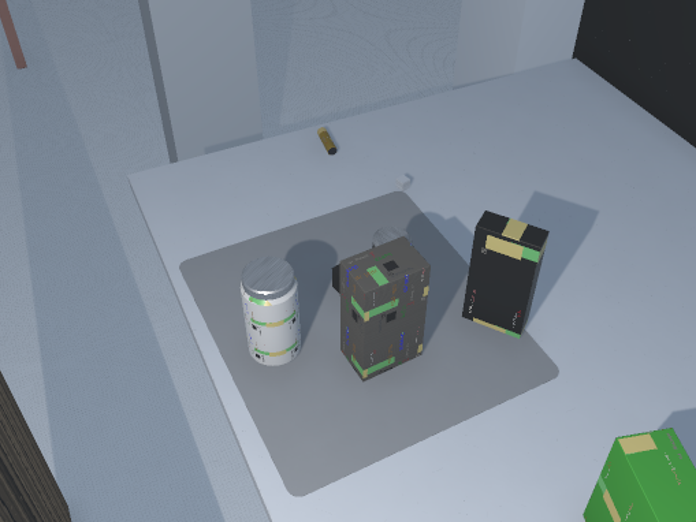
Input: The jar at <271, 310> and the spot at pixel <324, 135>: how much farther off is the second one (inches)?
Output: Around 17 inches, I think.
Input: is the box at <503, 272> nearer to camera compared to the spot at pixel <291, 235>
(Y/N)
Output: Y
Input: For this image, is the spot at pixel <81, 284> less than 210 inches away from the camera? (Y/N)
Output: Y
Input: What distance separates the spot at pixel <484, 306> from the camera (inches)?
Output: Estimated at 42 inches.
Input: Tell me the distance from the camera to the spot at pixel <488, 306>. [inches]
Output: It's roughly 42 inches from the lens.
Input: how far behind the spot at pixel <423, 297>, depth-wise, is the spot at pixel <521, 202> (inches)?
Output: Something like 12 inches.
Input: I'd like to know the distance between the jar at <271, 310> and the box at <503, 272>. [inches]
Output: About 12 inches apart.
